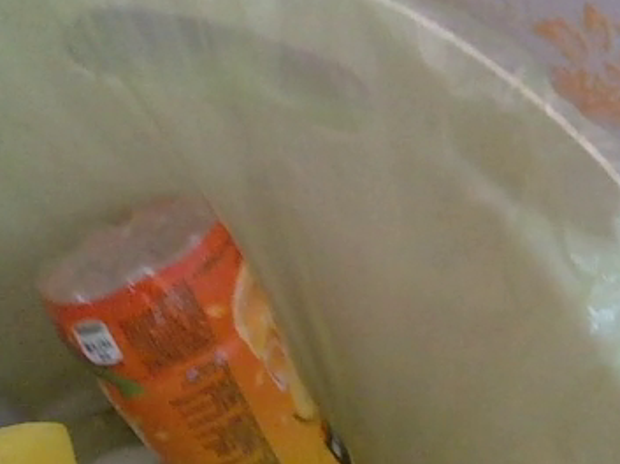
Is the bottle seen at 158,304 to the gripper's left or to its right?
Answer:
left
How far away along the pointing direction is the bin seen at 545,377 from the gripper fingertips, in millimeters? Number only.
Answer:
84
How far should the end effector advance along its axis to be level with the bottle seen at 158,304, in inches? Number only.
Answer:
3.7
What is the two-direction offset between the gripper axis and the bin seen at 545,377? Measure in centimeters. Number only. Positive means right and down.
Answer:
[3.8, 6.2]
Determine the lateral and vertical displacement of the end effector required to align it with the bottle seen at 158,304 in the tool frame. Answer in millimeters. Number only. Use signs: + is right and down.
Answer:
[-73, 45]
